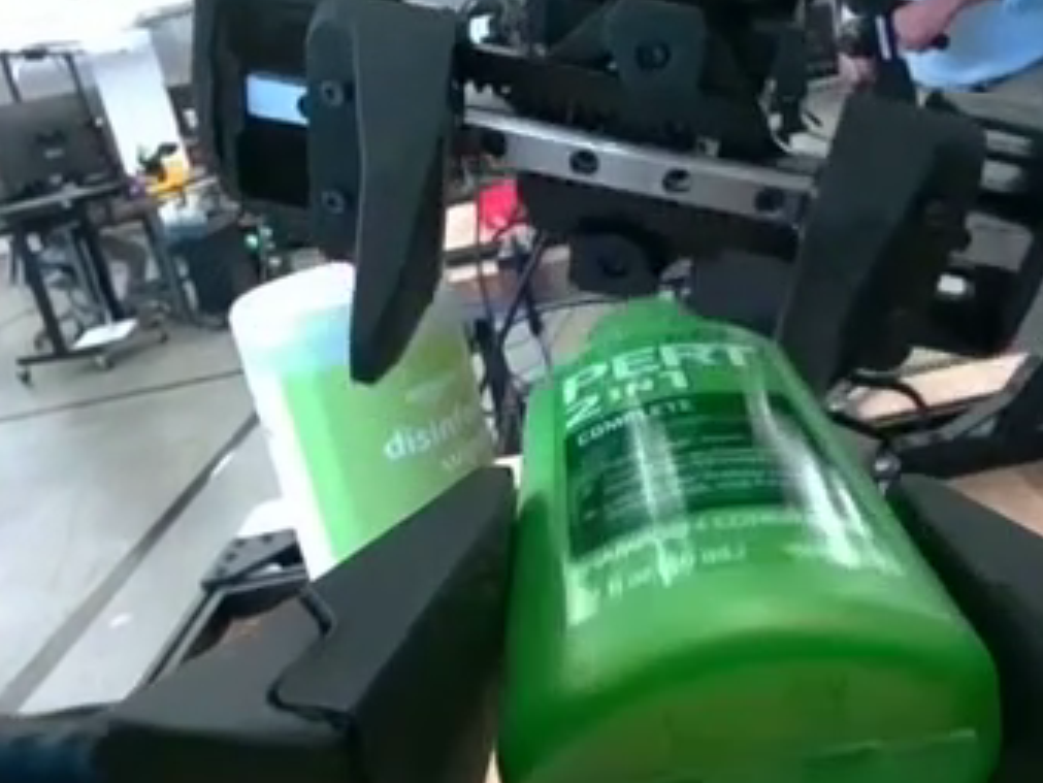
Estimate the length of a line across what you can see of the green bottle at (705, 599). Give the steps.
True size ≈ 3.6 cm
Endpoints: (516, 584), (963, 621)
Size in the image = √((963 - 516)² + (621 - 584)²) = 449 px
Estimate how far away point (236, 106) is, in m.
0.214
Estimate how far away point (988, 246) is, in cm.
21.3
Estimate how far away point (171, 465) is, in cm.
382.9
